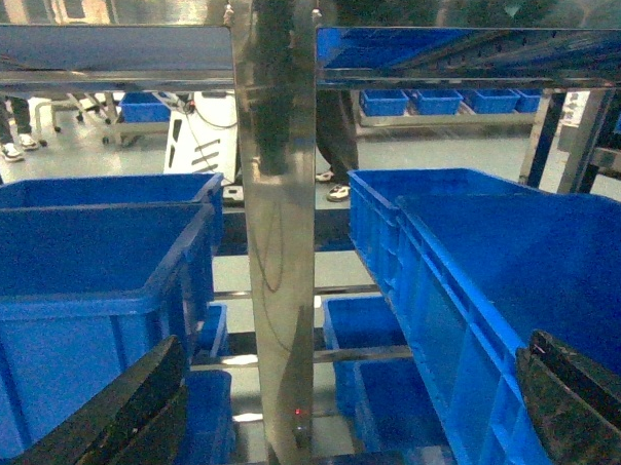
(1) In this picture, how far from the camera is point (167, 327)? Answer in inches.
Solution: 15.7 in.
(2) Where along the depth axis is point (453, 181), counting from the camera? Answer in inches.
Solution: 41.3 in.
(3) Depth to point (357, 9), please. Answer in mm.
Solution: 179 mm.
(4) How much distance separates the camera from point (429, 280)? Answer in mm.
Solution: 480 mm.
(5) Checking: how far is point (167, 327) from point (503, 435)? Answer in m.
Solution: 0.305 m.
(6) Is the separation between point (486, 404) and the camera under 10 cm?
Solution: No.
